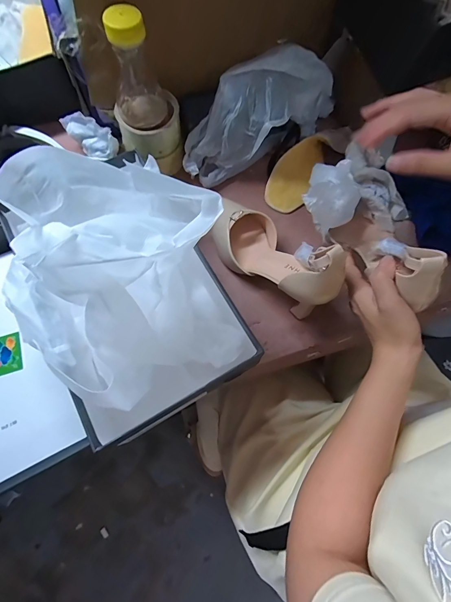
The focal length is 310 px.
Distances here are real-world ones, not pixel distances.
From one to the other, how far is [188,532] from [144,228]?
38.36 inches

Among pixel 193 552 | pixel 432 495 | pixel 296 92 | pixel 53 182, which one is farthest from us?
pixel 193 552

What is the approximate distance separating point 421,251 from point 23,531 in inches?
46.39

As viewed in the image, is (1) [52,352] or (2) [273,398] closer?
(1) [52,352]

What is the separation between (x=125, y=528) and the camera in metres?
0.891

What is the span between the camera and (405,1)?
35.1 cm

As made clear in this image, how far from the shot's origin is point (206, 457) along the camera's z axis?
2.464 feet

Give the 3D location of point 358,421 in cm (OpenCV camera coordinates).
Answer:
(13.0, 11.7, 30.3)

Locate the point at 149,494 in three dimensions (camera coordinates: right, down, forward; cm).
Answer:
(-22.5, 57.5, 92.3)

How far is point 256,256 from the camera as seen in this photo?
0.412 m

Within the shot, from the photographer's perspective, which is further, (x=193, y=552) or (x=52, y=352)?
(x=193, y=552)

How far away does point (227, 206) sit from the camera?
439 mm

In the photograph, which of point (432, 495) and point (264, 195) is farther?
point (264, 195)

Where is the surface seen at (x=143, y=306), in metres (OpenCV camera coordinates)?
(-0.078, 0.005, 0.297)

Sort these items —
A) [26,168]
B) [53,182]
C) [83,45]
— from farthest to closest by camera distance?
[83,45] → [53,182] → [26,168]

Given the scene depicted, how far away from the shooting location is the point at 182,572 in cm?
85.3

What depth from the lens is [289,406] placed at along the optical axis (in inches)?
17.73

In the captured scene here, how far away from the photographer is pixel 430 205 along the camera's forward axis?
461 millimetres

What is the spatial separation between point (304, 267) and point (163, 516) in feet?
2.966

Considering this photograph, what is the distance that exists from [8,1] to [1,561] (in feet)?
4.345

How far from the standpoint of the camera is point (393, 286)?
0.904 ft

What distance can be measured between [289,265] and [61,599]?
1.110 metres

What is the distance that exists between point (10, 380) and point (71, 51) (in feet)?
1.301
